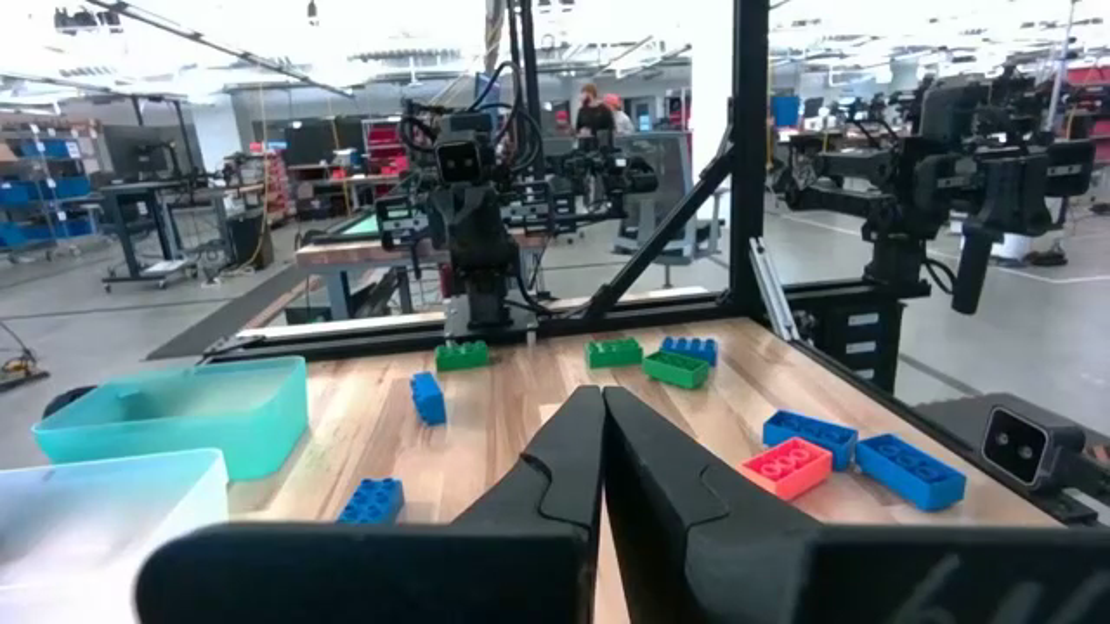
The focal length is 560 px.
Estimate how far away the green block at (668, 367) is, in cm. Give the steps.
Real span ≈ 6.9 cm
Opposite edges: (644, 360), (707, 378)
Apparent span = sqrt((707 - 644)^2 + (378 - 360)^2) = 66 px
Depth = focal length * real span / apparent span = 560 * 6.9 / 66 = 58.5 cm
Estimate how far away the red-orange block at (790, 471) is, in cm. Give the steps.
Real span ≈ 3.6 cm
Opposite edges: (777, 445), (801, 493)
Apparent span = sqrt((801 - 777)^2 + (493 - 445)^2) = 54 px
Depth = focal length * real span / apparent span = 560 * 3.6 / 54 = 37.3 cm
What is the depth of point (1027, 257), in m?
4.23
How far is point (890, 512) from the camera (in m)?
0.37
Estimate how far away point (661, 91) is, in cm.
432.7
